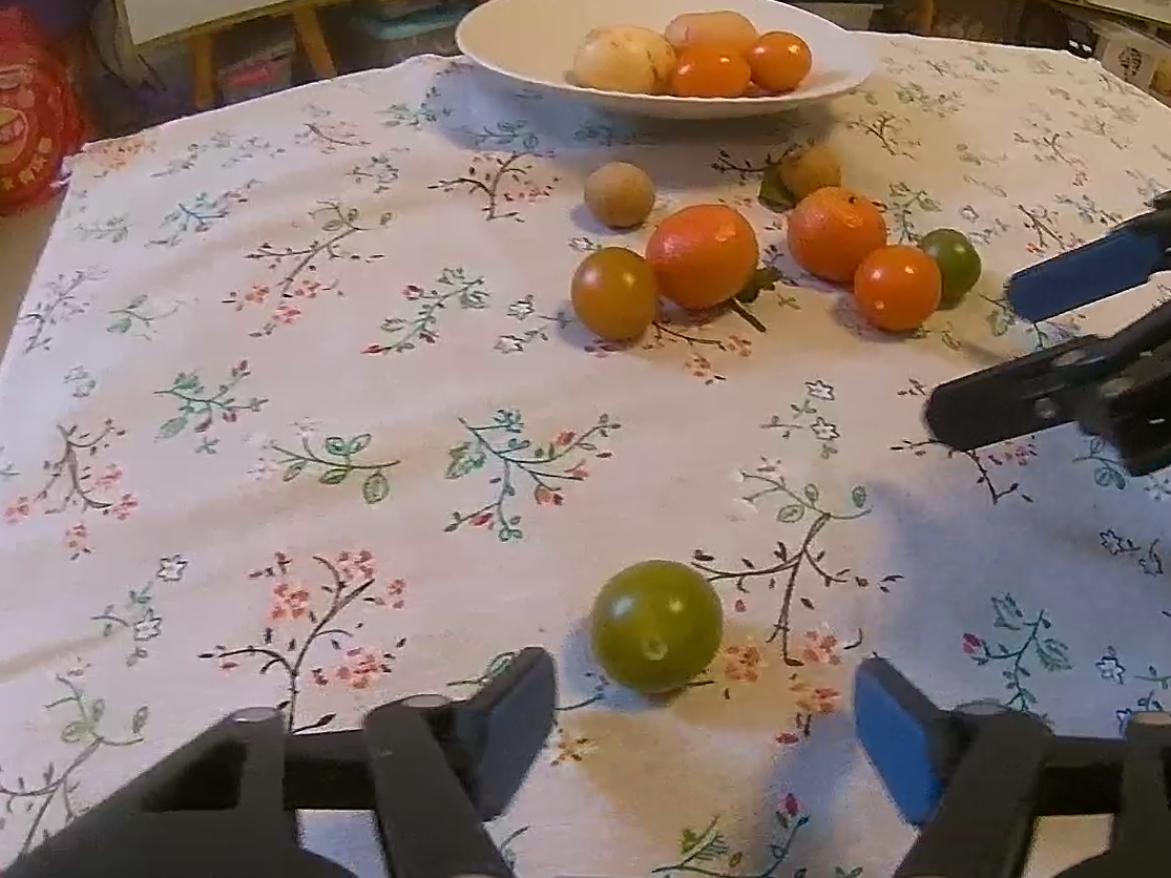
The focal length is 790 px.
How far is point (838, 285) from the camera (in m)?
0.288
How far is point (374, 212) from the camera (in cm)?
28.6
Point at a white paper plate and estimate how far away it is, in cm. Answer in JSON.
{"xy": [526, 38], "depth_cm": 36.3}
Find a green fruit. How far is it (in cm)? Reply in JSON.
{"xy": [654, 611], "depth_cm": 16.2}
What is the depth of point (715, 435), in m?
0.229
